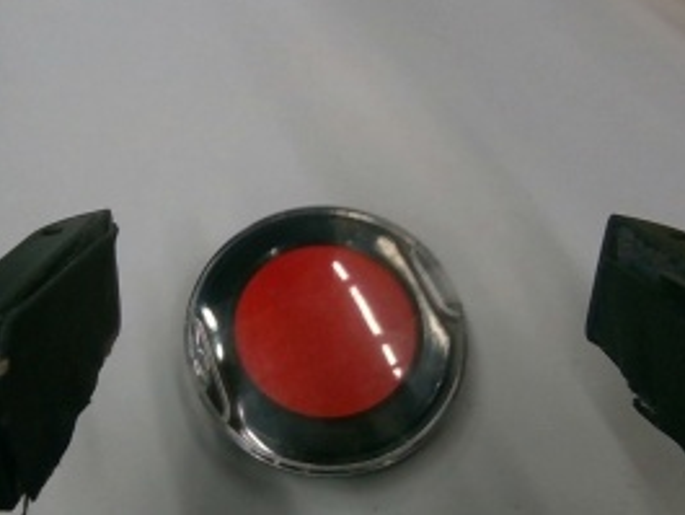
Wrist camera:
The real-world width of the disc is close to 6.0 cm.
